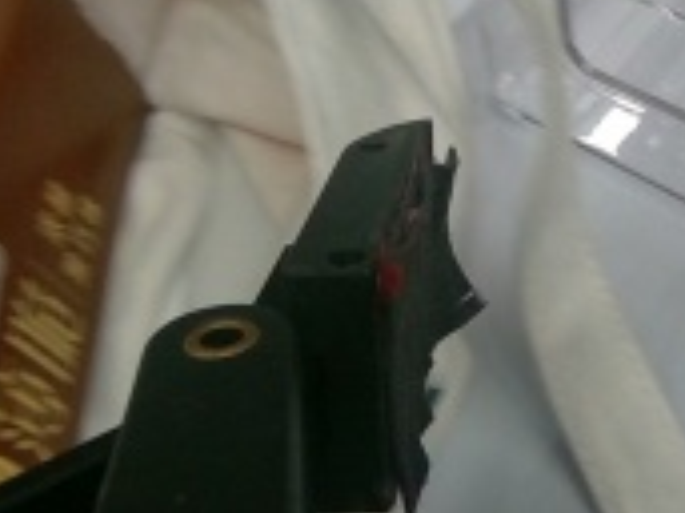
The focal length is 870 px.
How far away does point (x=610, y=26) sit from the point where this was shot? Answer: Around 25.9 centimeters.
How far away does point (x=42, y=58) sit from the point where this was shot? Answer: Around 23.1 centimeters.
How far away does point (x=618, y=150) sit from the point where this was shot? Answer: Around 23.6 centimeters.
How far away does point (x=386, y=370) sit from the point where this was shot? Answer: Around 7.9 centimeters.
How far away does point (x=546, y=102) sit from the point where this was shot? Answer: Around 15.8 centimeters.
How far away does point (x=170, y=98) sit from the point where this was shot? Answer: Around 27.0 centimeters.
